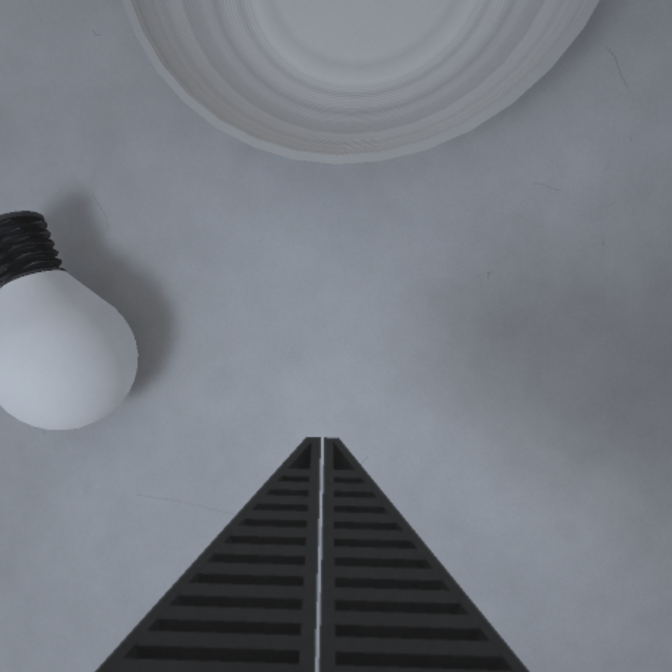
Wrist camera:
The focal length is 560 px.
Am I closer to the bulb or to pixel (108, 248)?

bulb

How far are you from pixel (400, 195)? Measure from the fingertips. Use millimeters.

136

